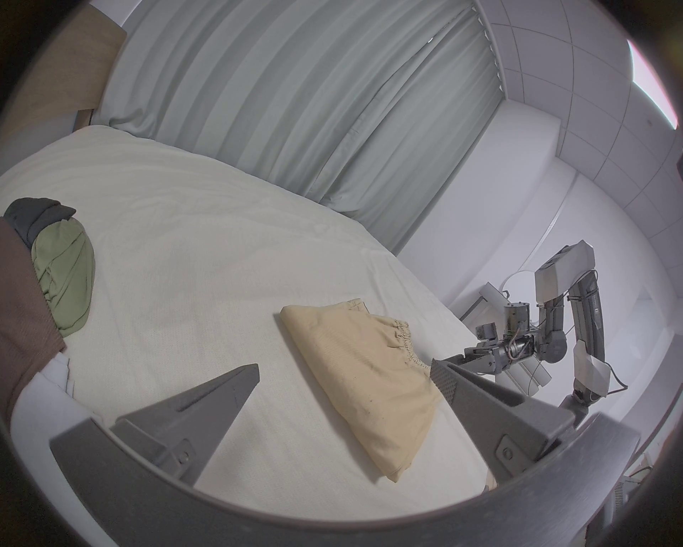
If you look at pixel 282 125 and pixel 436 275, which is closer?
pixel 282 125

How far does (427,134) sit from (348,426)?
6.151 feet

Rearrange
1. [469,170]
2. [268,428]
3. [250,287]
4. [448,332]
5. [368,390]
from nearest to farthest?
[268,428], [368,390], [250,287], [448,332], [469,170]

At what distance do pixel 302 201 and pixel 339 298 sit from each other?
0.836 metres

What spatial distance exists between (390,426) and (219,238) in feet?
1.328

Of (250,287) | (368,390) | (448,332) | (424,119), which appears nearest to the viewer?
(368,390)

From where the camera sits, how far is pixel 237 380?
0.073m

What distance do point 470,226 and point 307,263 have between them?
6.666 ft

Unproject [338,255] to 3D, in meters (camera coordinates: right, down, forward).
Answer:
(-0.007, -0.062, 0.619)

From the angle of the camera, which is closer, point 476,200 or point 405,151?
point 405,151

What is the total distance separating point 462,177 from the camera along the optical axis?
5.591 feet

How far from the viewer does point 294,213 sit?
73.6 centimetres

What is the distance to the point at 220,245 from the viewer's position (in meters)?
0.301

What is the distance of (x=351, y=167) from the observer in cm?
124.0

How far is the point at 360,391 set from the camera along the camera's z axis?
7.59 inches

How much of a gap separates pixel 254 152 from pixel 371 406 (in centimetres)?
119.0

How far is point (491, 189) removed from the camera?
5.055ft

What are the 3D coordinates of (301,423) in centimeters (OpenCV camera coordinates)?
(-4.2, 15.7, 15.9)

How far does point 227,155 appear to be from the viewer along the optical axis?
2.618 feet

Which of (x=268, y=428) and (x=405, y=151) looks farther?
(x=405, y=151)

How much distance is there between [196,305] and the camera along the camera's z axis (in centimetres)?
19.1

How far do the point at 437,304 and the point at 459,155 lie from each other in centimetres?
175.3

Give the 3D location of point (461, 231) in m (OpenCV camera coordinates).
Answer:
(1.328, -0.473, 1.788)
